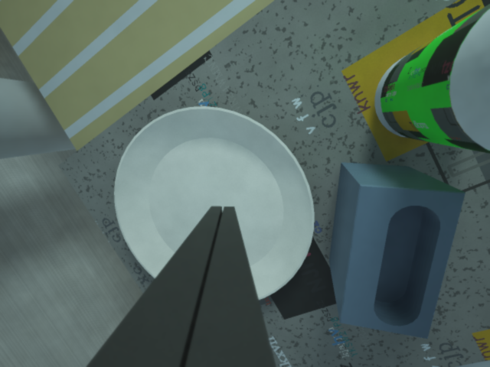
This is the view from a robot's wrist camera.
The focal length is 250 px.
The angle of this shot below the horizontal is 71 degrees.
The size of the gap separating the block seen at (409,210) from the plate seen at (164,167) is 17 mm.
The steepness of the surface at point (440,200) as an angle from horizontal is 0 degrees.
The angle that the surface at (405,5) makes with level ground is 0 degrees.
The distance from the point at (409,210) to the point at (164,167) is 188 mm.
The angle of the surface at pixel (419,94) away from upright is 0 degrees.
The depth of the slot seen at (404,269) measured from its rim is 19 mm.
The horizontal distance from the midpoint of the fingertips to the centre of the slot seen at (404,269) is 97 mm.
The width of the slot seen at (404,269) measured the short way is 23 mm.
